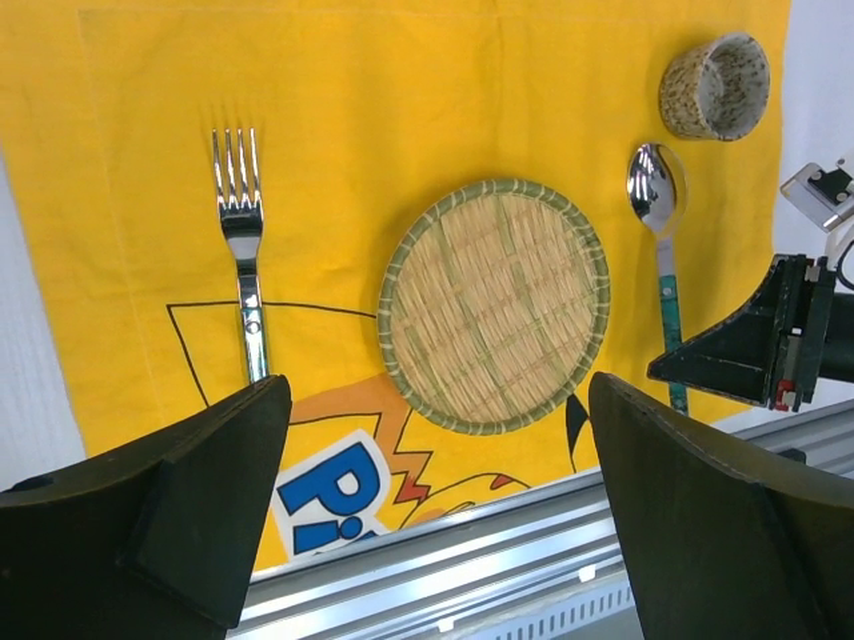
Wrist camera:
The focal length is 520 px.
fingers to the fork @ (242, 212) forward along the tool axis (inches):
6.3
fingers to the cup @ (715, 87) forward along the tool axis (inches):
12.6
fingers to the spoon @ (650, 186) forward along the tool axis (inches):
10.2
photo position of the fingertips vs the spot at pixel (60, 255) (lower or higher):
lower
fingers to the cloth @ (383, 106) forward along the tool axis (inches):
8.8
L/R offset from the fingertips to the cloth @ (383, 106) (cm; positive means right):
-3.4
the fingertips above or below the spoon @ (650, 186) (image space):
below
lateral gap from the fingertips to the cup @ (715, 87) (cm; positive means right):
21.7
